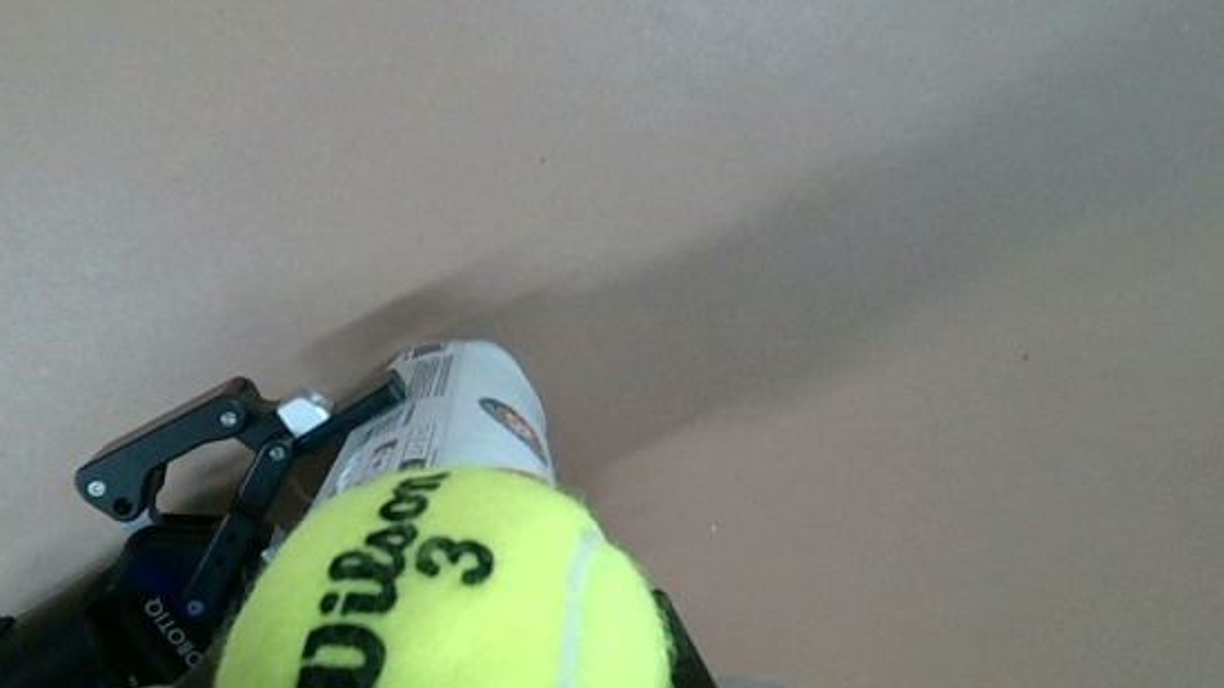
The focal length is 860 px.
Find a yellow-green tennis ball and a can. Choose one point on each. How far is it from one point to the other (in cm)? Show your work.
Yellow-green tennis ball: at (446, 662), depth ≈ 10.2 cm
Can: at (470, 413), depth ≈ 25.8 cm
Difference across the image ≈ 1.3 cm
Depth difference = 25.8 - 10.2 = 15.6 cm
Straight-line distance = √(difference across the image² + depth difference²) = √(1.3² + 15.6²) = 15.7 cm
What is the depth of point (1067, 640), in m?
0.405
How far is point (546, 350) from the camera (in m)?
0.377
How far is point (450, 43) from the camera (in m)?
0.352
